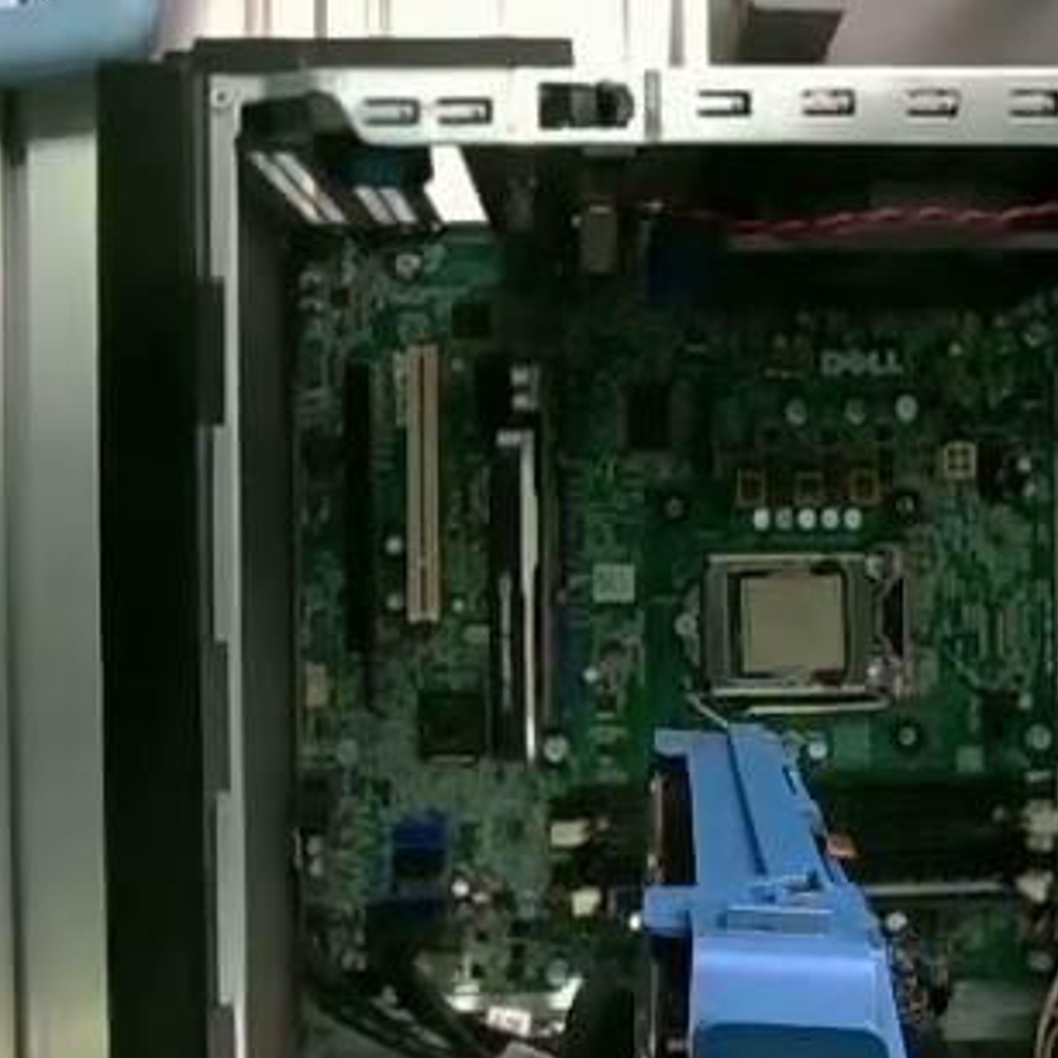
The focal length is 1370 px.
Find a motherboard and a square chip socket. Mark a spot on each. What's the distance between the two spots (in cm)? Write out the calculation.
Motherboard: at (615, 511), depth ≈ 43.9 cm
Square chip socket: at (797, 625), depth ≈ 43.7 cm
Gap in the image plane ≈ 6.9 cm
Depth gap = 43.9 − 43.7 = 0.2 cm
Straight-line distance = √(gap in the image plane² + depth gap²) = √(6.9² + 0.2²) = 6.9 cm
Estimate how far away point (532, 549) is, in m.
0.368
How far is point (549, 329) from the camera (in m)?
0.437
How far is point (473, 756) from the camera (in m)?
0.433
